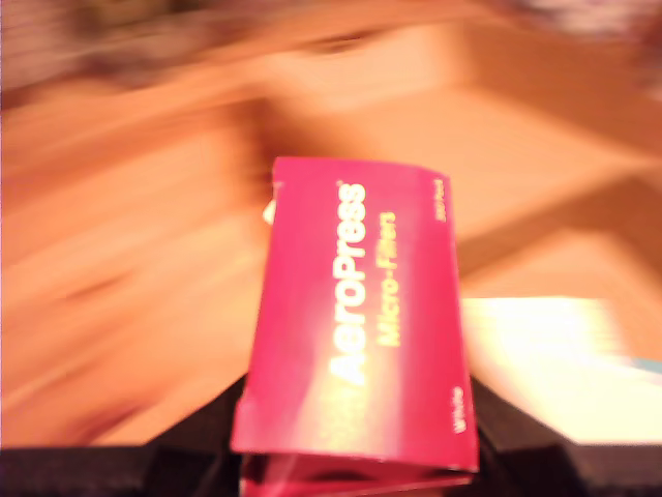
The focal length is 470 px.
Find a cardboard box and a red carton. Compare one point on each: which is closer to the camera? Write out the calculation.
Cardboard box: at (532, 118), depth: about 41.0 cm
Red carton: at (357, 406), depth: about 6.8 cm
Comparison: 6.8 < 41.0
Answer: red carton
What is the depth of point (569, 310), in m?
0.340
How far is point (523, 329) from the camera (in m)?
0.327
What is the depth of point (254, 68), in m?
0.526
